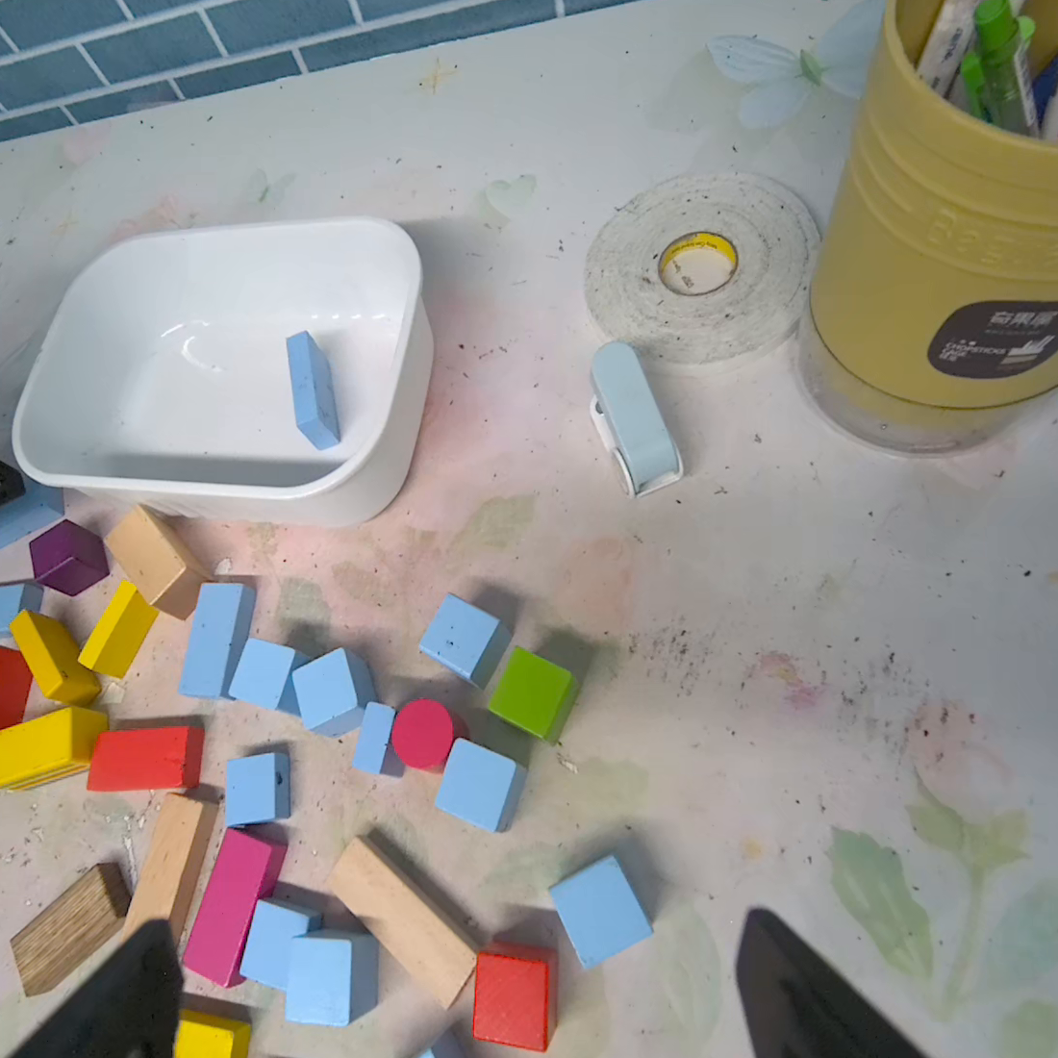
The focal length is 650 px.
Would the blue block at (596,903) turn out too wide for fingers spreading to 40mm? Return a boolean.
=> false
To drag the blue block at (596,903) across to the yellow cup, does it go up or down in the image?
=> up
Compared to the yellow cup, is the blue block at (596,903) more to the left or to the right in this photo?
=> left
